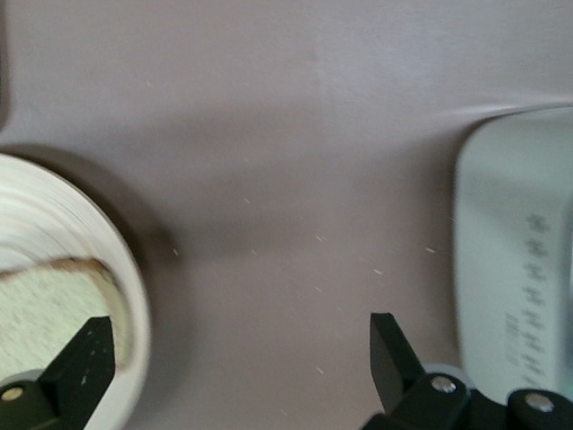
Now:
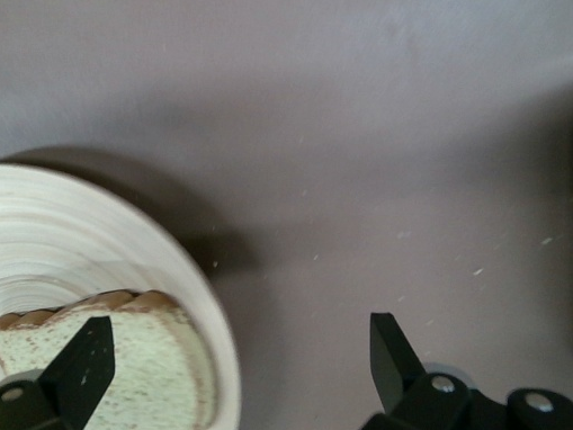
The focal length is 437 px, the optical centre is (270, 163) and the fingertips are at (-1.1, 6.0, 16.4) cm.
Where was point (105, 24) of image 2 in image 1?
[106, 63]
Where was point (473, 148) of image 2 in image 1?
[374, 174]
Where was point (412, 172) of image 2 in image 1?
[328, 190]
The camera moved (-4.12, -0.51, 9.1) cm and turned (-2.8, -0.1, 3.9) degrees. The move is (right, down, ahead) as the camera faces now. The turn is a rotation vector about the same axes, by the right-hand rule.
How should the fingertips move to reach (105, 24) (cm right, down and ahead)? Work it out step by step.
In image 1: (106, 63)
Lens distortion: small
Without the rotation = (106, 63) rotated by (2.8, 0.1, -3.9) degrees = (98, 52)
Shift in y = 52 − 24 = 28 px
Pixels from centre = 52 − 163 = -111 px
Depth = (focal length × move down − pixels from centre × move ahead) ÷ shift = (437 × (-0.51) − (-111) × 9.1) ÷ 28 = (-222.87 − (-1010.1)) ÷ 28 = 787.23 ÷ 28 = 28.1 cm
Right of the camera ≈ -10.7 cm
Down from the camera ≈ -9.1 cm
Offset = (right, down, depth) − fingertips = (-10.7, -9.1, 28.1) − (-1.1, 6.0, 16.4) = (-9.6, -15.1, 11.7) cm
Between the fingers? no
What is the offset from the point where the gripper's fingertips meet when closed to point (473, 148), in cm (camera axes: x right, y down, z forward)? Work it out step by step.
In image 1: (374, 174)
Lens distortion: small
Without the rotation = (374, 174) rotated by (2.8, 0.1, -3.9) degrees = (375, 146)
Shift in x = 375 − 473 = -98 px
Pixels from centre = 375 − 270 = 105 px
Depth = (focal length × move right − pixels from centre × move ahead) ÷ shift = (437 × (-4.12) − 105 × 9.1) ÷ (-98) = (-1800.44 − 955.5) ÷ (-98) = -2755.94 ÷ (-98) = 28.1 cm
Right of the camera = (x − centre x) × depth ÷ focal length = (473 − 270) × 28.1 ÷ 437 = 13.1 cm
Down from the camera = (y − centre y) × depth ÷ focal length = (148 − 163) × 28.1 ÷ 437 = -1.0 cm
Offset = (right, down, depth) − fingertips = (13.1, -1.0, 28.1) − (-1.1, 6.0, 16.4) = (14.2, -7.0, 11.7) cm
Between the fingers? no
